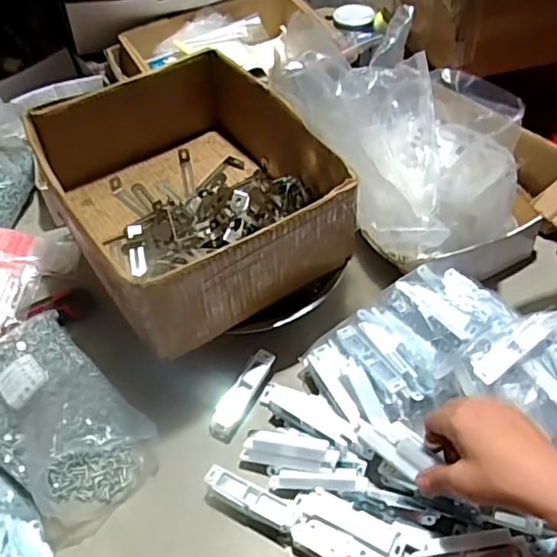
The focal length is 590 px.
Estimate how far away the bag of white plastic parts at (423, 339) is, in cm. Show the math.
Endpoints: (335, 410), (487, 289)
True span ≈ 20.6 cm
Span in pixels = sqrt((487 - 335)^2 + (410 - 289)^2) = 194 px
Distance from the camera = focal length * true span / span in pixels = 590 * 20.6 / 194 = 62.6 cm
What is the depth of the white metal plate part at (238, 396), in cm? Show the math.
Endpoints: (270, 352), (213, 437)
True span ≈ 10.9 cm
Span in pixels = sqrt((270 - 213)^2 + (437 - 352)^2) = 102 px
Distance from the camera = focal length * true span / span in pixels = 590 * 10.9 / 102 = 63.0 cm
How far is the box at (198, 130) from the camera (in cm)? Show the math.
Endpoints: (118, 83), (251, 316)
True span ≈ 29.7 cm
Span in pixels = sqrt((251 - 118)^2 + (316 - 83)^2) = 268 px
Distance from the camera = focal length * true span / span in pixels = 590 * 29.7 / 268 = 65.4 cm
